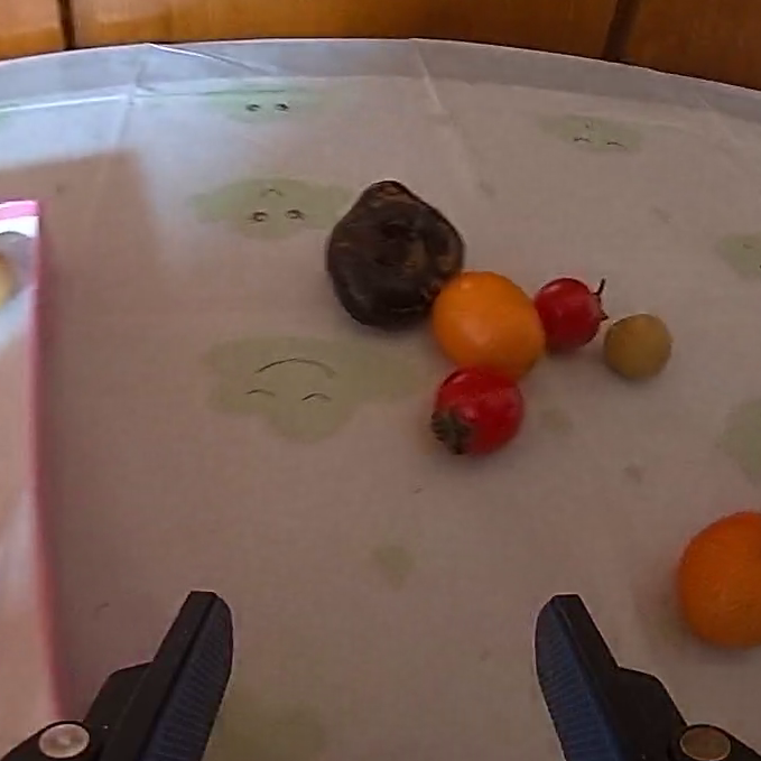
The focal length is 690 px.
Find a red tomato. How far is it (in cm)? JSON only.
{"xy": [476, 415], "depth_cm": 19.7}
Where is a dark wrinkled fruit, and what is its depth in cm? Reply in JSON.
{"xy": [396, 248], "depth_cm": 22.6}
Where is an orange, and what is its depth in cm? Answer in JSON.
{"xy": [744, 566], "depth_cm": 16.0}
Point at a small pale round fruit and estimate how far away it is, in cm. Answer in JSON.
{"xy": [639, 344], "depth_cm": 22.9}
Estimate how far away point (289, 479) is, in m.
0.20
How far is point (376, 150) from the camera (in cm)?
30.9
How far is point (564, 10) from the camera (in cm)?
41.3
